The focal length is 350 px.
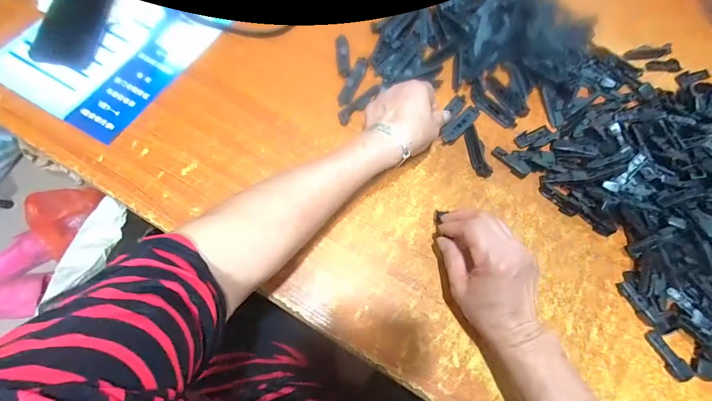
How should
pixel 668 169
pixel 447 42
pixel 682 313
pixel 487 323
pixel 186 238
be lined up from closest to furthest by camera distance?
pixel 186 238
pixel 487 323
pixel 682 313
pixel 668 169
pixel 447 42

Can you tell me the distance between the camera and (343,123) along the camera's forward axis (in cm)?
45.1

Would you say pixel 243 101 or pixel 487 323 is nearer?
pixel 487 323

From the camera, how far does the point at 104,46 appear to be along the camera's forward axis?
1.581 feet

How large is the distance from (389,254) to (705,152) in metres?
0.398

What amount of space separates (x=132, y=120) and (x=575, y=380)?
1.796 feet

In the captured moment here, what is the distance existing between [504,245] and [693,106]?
39.3cm

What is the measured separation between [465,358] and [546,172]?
0.247 metres

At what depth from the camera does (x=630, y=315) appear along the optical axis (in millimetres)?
386

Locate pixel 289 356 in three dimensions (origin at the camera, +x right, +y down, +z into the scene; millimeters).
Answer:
(-83, 194, 437)

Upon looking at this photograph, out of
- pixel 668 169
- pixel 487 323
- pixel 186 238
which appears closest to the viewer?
pixel 186 238

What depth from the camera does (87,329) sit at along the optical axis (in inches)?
6.54

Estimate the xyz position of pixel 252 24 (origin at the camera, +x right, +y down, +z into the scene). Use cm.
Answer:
(-15.1, -25.6, 51.1)

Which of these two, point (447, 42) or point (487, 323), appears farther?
point (447, 42)

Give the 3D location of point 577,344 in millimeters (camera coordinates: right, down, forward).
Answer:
(235, 153, 372)

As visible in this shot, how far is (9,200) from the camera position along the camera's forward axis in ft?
3.355

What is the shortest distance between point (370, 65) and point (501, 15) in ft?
0.683

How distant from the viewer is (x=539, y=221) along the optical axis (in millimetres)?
422

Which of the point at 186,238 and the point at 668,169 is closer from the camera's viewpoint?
the point at 186,238

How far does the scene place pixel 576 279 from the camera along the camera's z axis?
0.398 m

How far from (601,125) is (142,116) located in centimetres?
59.5

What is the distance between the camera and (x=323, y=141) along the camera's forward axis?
44.5 cm

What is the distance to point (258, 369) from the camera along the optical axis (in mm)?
421
